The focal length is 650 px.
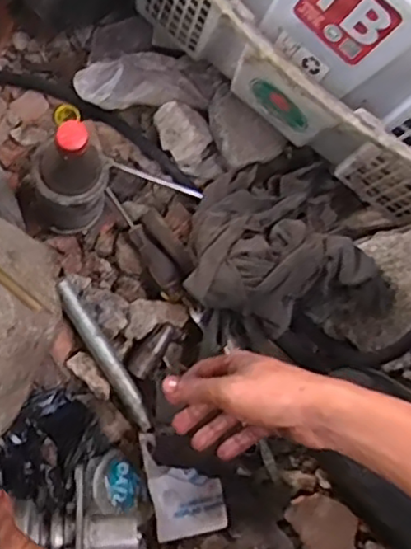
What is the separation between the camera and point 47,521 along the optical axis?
530 millimetres

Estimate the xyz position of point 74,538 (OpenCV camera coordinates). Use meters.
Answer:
(-0.106, 0.206, 0.513)

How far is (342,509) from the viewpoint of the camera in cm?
69.2

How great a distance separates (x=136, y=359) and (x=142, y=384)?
0.028m

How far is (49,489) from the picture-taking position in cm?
63.1

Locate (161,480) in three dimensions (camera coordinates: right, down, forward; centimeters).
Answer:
(-4.8, 20.2, 65.5)

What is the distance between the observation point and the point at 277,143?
2.638 feet

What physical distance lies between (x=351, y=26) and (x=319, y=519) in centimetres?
47.2

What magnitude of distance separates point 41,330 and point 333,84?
1.234 feet

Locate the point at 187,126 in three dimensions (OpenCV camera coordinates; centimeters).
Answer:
(-2.5, -18.0, 77.1)

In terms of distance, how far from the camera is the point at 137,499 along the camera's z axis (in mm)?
633

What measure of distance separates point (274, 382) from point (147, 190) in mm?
364

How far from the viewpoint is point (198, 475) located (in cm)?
66.4

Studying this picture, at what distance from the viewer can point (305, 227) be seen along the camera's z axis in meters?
0.697

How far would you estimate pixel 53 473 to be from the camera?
25.21 inches

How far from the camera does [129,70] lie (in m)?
0.771

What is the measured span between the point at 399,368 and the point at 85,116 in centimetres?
47.6
